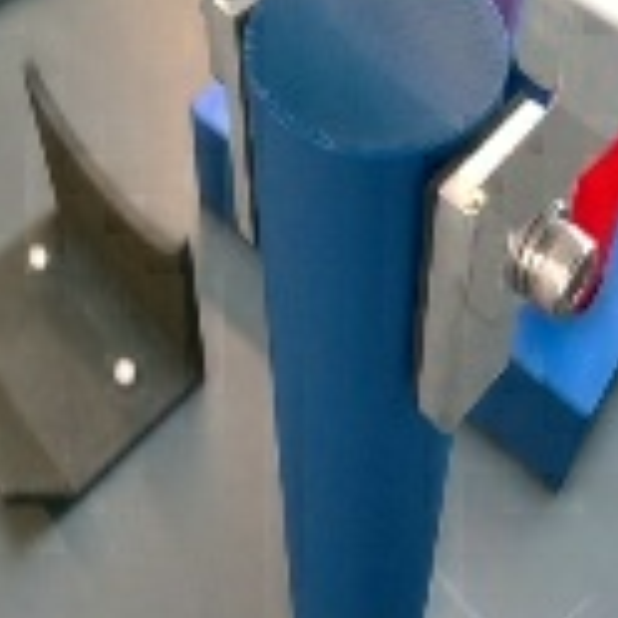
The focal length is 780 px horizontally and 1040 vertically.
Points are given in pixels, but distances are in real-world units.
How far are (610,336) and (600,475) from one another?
55 mm

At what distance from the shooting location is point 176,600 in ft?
1.08

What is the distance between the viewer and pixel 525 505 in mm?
354

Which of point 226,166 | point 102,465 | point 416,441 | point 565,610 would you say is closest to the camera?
point 416,441

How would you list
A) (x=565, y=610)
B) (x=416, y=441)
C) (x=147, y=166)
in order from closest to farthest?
1. (x=416, y=441)
2. (x=565, y=610)
3. (x=147, y=166)

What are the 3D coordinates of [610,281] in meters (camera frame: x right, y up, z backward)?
(0.139, 0.009, -0.357)

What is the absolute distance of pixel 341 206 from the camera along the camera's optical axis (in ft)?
0.37

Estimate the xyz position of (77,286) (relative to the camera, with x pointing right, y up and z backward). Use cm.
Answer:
(-11.9, 0.8, -40.7)

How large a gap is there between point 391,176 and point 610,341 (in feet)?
0.86

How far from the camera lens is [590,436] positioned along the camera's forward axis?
374 mm

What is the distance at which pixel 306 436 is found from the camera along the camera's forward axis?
0.15 m

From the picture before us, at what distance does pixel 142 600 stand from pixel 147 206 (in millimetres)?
179

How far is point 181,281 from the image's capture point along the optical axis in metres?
0.34

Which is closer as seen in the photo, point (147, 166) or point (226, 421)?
point (226, 421)

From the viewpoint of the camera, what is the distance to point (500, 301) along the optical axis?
0.378 feet

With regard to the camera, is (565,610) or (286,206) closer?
(286,206)

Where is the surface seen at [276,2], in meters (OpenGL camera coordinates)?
(-0.005, 0.034, -0.122)

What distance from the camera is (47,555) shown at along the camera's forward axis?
0.34 metres

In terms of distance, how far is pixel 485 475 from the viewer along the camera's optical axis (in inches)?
14.26

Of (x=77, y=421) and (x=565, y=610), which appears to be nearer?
(x=565, y=610)

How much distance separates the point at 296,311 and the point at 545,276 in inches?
1.66

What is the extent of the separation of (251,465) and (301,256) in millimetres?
251
